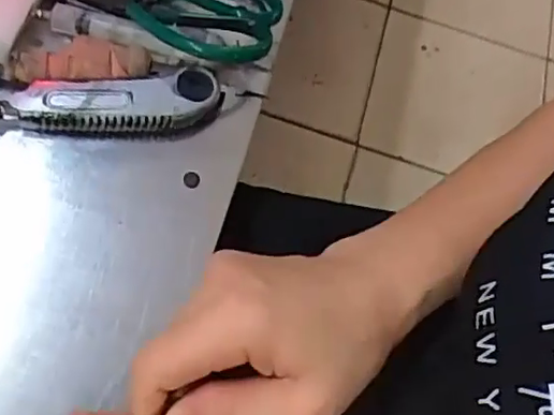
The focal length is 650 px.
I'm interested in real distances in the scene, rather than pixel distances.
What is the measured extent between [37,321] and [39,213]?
0.065 m

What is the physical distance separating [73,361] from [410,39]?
129.9 centimetres

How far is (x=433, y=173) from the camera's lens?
1442 mm

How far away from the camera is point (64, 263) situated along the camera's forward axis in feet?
1.211

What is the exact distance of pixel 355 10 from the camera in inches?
57.39

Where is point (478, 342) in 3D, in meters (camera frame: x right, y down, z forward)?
(0.074, 0.050, 0.253)

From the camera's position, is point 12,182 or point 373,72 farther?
point 373,72

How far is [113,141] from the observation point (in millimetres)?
409

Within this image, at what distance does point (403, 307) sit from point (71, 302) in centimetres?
18.5

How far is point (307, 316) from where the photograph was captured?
0.262 metres

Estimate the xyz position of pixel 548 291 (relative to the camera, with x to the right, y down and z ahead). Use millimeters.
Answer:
(95, 29, 241)

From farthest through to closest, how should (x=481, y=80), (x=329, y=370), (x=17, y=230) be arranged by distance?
(x=481, y=80) → (x=17, y=230) → (x=329, y=370)

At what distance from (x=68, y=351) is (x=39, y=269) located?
0.162 ft

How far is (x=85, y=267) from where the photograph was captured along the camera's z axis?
0.371 meters

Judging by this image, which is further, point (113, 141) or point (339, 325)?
point (113, 141)

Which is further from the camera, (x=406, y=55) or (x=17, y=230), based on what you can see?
(x=406, y=55)

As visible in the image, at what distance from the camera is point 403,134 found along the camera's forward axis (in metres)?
1.631

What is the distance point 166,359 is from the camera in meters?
0.254

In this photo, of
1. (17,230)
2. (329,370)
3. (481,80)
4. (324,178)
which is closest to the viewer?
(329,370)

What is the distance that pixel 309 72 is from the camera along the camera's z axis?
147.1cm

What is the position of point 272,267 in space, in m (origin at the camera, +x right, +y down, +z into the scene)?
(-0.002, 0.026, 0.287)

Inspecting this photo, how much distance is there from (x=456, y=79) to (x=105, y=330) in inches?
53.59

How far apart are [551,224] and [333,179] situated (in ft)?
3.819
